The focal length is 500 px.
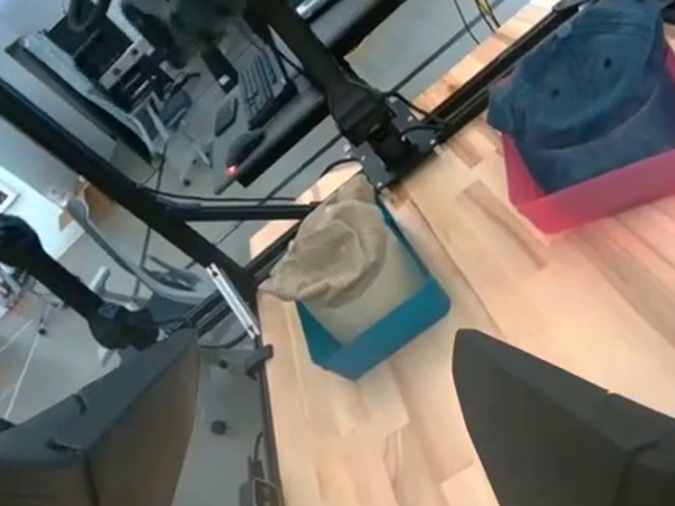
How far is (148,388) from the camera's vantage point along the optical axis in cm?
7.2

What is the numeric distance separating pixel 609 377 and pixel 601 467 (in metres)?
0.473

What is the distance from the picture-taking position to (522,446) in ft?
0.276

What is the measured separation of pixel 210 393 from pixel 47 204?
147.02 inches

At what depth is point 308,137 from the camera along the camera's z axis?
1211mm

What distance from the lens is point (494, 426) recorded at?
0.303 feet

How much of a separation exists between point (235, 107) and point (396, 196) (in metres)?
0.805

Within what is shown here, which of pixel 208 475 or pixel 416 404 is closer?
pixel 416 404

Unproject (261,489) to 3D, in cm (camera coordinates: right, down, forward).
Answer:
(-9.4, 29.0, 59.9)

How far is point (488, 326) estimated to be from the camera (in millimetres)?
592

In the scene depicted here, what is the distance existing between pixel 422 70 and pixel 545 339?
2535mm

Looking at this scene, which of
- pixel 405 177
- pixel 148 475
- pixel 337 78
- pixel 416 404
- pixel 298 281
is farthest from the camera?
pixel 405 177

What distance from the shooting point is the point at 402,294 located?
0.645 metres

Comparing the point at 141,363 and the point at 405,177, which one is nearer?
the point at 141,363

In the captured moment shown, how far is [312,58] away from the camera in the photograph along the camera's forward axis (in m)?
0.743

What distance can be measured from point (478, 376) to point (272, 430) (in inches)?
25.93

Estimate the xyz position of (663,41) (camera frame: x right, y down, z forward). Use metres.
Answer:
(0.333, -0.218, 0.559)

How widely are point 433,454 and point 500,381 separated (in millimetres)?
493

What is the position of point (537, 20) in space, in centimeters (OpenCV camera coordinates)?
(32.7, -38.3, 87.6)

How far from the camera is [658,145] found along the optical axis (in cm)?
55.8

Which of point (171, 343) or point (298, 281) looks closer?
point (171, 343)

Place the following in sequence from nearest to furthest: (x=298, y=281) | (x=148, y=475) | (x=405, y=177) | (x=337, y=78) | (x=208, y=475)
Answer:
1. (x=148, y=475)
2. (x=298, y=281)
3. (x=337, y=78)
4. (x=405, y=177)
5. (x=208, y=475)

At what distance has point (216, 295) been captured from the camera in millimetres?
982
